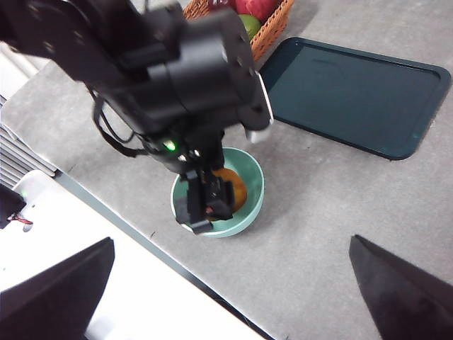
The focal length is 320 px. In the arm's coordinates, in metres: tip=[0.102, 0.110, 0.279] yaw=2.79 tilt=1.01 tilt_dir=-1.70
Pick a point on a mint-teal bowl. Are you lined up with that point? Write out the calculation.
Mint-teal bowl: at (239, 161)
Going straight down, the gripper lands at: (312, 336)
Error right in the image ≈ -0.060 m
Error up in the image ≈ 0.194 m
Image right, in the arm's axes = (cos(yaw), sin(yaw)) = (cos(2.79), sin(2.79)) = (-0.939, 0.344)
Image up, in the arm's axes = (-sin(yaw), cos(yaw)) = (-0.344, -0.939)
Move = error right × image right + error up × image up = -0.060 × (-0.939, 0.344) + 0.194 × (-0.344, -0.939) = (-0.010, -0.203) m
New position = tip + move = (0.102, 0.110) + (-0.010, -0.203) = (0.092, -0.093) m
Length of the move = √((-0.010)² + (-0.203)²) = 0.203 m
Lined up (within 0.02 m)? 0.203 ≥ 0.02, so no
